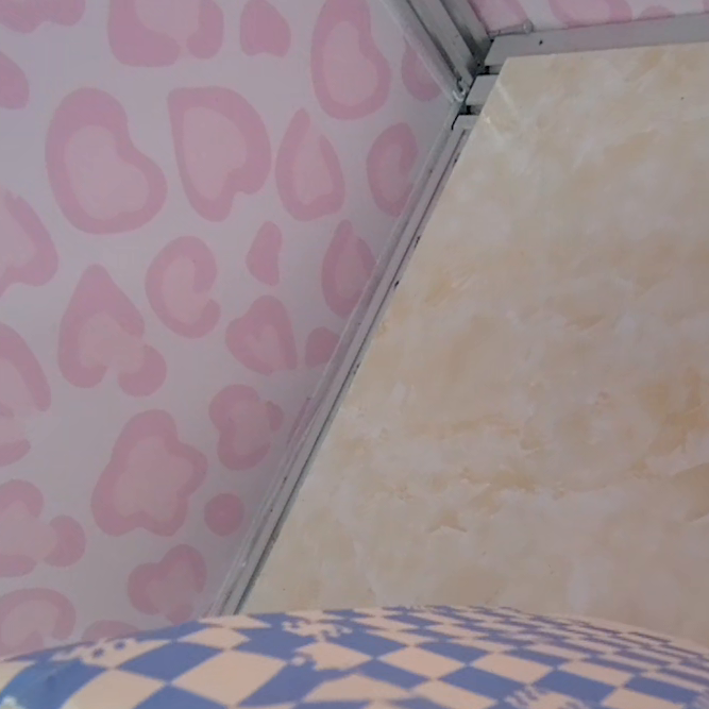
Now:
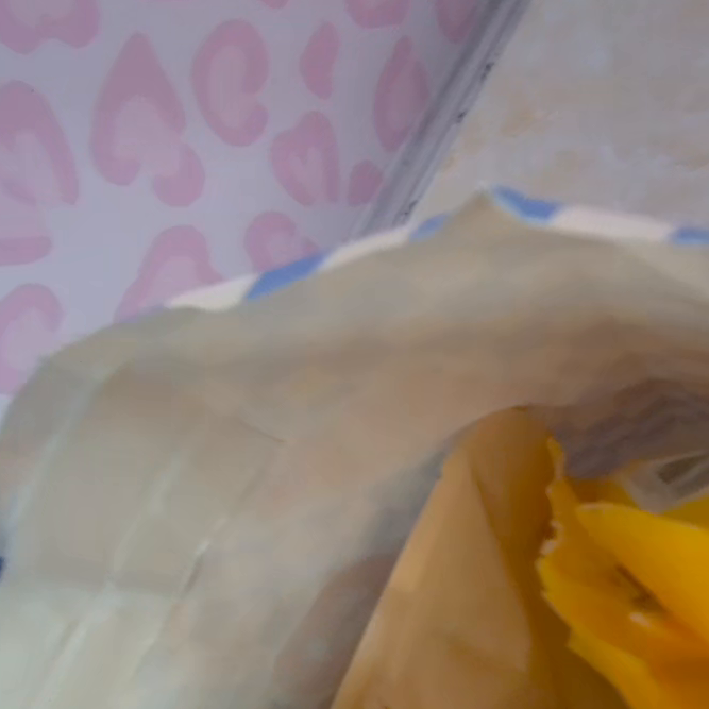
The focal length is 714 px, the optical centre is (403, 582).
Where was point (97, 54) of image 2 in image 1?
[58, 287]
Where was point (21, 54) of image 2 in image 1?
out of view
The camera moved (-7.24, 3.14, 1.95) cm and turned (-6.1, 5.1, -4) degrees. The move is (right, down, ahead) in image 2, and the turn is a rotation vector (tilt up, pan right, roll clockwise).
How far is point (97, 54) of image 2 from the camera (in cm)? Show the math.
Match in image 1: (58, 287)
Lens distortion: small, but non-square pixels can throw off triangulation
Depth ≈ 37.6 cm
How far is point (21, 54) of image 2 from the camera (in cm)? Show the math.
Match in image 1: out of view, so can't triangulate
Depth ≈ 35.4 cm
